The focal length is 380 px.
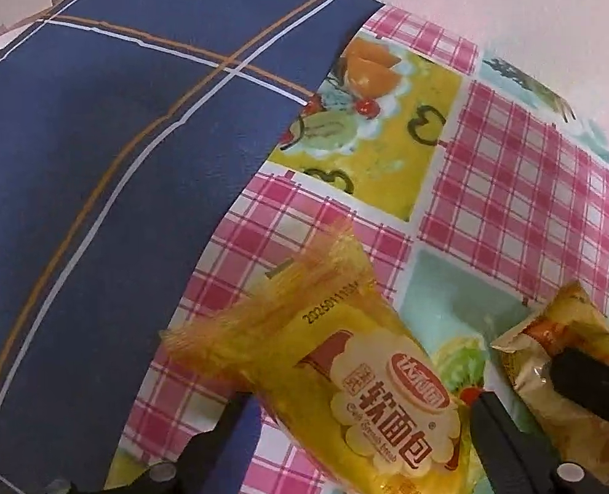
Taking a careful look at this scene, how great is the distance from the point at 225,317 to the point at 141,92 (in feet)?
0.44

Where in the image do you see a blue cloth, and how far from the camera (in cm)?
(74, 172), 15.4 cm

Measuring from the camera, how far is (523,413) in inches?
5.12

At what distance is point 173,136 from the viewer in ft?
0.55

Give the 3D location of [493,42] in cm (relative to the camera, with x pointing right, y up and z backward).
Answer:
(13.0, 15.9, -22.6)

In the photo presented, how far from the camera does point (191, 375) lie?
123 millimetres

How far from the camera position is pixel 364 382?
0.09 m

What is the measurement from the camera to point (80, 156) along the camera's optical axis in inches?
6.22

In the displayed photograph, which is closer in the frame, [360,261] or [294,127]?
[360,261]

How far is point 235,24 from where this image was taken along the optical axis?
21.3 cm

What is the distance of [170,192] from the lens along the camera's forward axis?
15.4 centimetres

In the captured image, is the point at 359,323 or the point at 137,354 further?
the point at 137,354

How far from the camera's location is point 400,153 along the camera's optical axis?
179 millimetres

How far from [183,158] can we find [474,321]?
14.7 cm

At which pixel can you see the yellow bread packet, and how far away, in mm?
(365,402), 85 mm

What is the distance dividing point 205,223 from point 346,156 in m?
0.07

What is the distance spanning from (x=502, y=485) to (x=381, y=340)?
0.160ft

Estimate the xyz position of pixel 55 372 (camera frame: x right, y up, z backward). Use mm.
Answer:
(-98, -43, -117)

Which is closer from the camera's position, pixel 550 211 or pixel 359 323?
pixel 359 323
